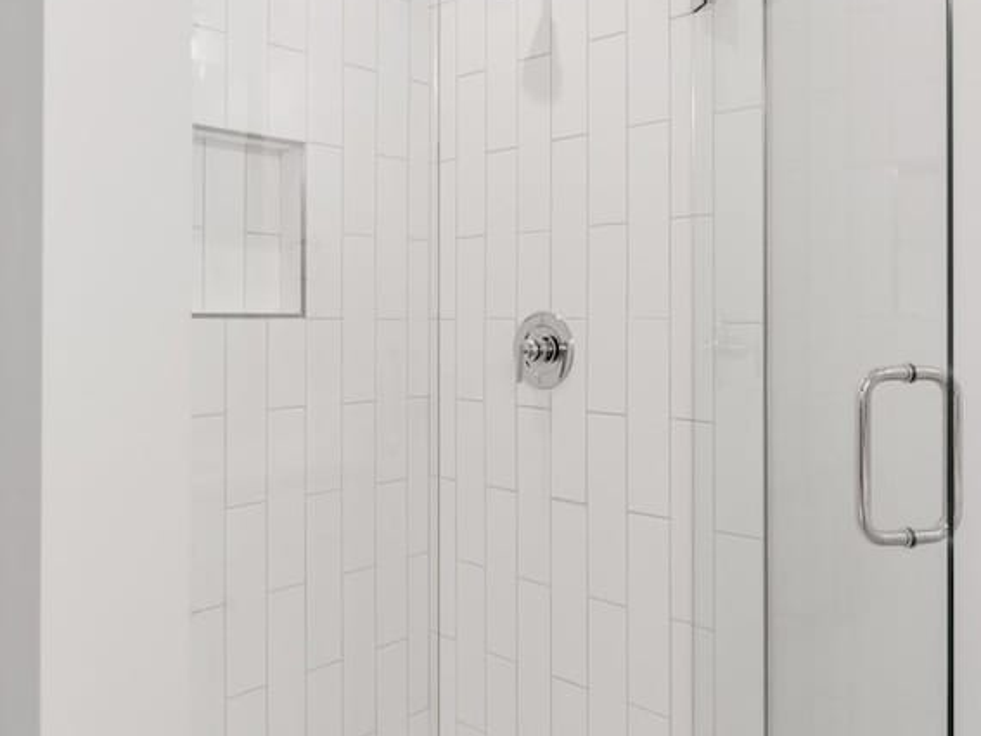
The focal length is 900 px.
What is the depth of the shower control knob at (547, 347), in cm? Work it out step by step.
Endpoints: (543, 313), (543, 390)
Real size ~ 16.0 cm
Size in the image = 390 - 313 = 77 px
Distance = focal length * real size / size in the image = 900 * 16.0 / 77 = 187.0 cm
